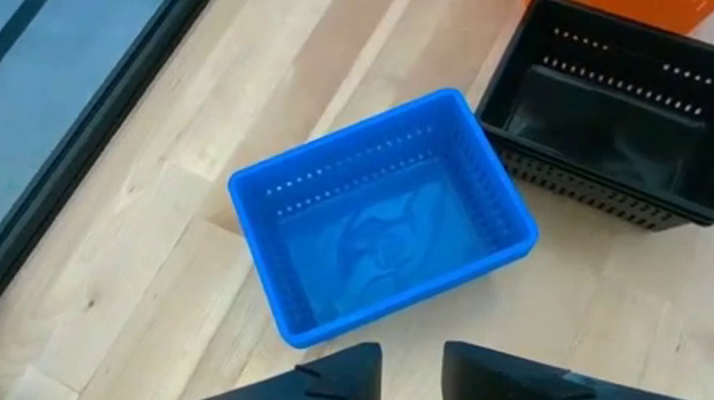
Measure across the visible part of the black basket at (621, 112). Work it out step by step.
True size: about 12.4 cm
Opposite edges: (590, 204), (649, 26)
Apparent size = sqrt((649 - 590)^2 + (204 - 26)^2) = 188 px
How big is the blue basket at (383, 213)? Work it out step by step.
True size: about 15.4 cm
Opposite edges: (257, 265), (502, 167)
Apparent size = sqrt((502 - 257)^2 + (265 - 167)^2) = 264 px
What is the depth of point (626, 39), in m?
0.355
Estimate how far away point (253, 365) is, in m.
0.353
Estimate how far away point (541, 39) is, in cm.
38.4
